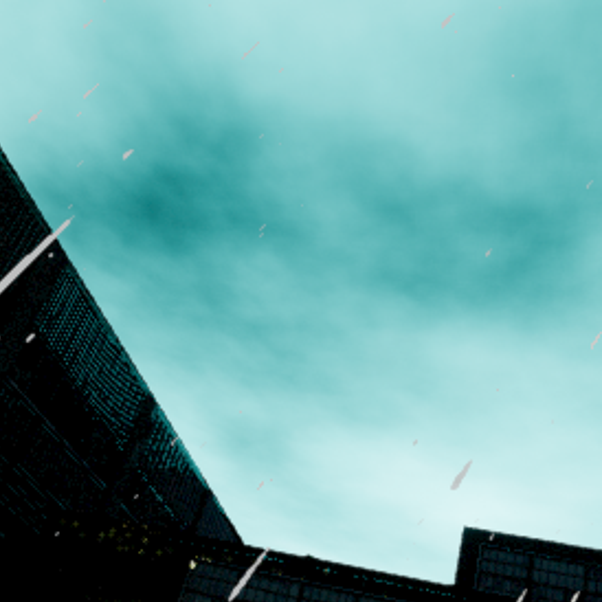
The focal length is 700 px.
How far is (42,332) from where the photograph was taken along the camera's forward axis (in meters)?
20.2

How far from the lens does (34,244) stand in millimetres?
19862

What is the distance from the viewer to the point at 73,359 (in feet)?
71.2

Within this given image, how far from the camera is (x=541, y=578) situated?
16.3 meters

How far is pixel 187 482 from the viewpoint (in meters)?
30.2

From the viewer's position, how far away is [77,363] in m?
21.9

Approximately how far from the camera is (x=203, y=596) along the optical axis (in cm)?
1432

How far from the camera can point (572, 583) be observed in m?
16.1
